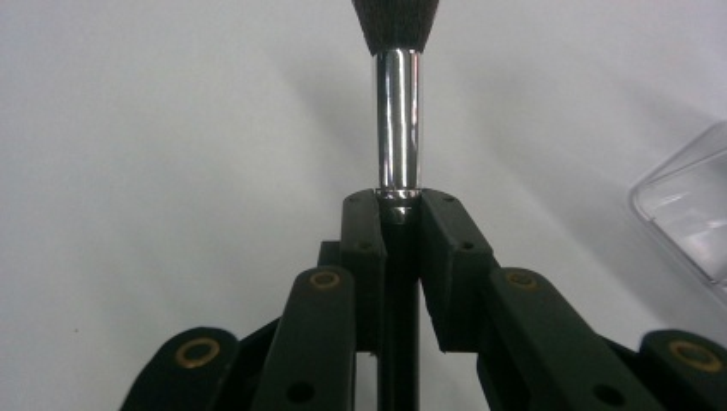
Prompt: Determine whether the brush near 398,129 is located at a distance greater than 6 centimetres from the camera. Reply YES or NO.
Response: YES

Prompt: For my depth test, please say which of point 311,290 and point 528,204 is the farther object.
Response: point 528,204

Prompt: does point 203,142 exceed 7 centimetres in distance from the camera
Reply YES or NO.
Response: YES

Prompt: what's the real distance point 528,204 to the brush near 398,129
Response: 9.1 centimetres

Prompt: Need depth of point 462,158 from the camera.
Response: 16.0 centimetres

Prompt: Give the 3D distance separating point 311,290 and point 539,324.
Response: 3.8 centimetres

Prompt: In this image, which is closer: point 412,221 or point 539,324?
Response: point 539,324

